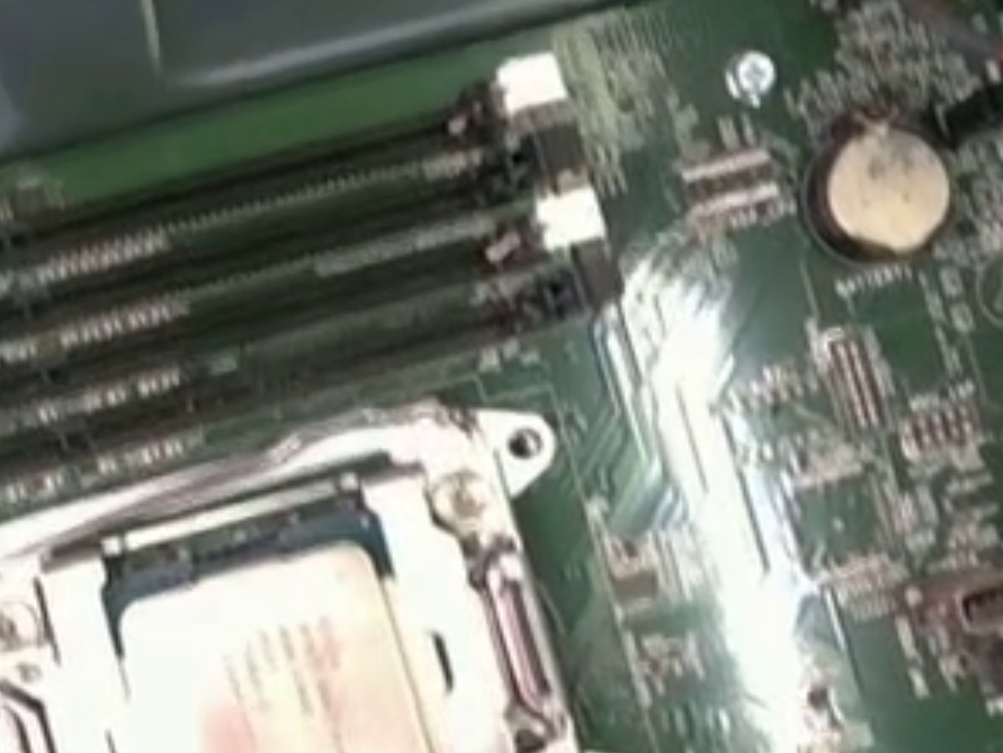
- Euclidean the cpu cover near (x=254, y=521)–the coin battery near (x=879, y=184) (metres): 0.110
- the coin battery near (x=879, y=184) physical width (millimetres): 24
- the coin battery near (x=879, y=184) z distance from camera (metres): 0.208
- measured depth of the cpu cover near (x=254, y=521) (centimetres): 19.9
